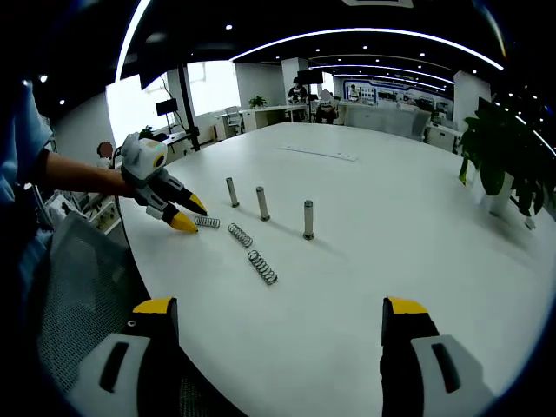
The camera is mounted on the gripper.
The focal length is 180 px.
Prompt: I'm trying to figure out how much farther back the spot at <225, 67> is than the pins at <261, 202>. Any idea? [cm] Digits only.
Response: 346.9

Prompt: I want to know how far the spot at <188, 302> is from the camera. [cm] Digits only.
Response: 18.6

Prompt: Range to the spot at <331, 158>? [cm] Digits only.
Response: 52.3

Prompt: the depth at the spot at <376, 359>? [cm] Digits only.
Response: 11.4

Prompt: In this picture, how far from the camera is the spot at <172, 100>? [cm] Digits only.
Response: 287.6

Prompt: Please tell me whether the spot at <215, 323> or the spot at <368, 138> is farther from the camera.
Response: spot at <368, 138>

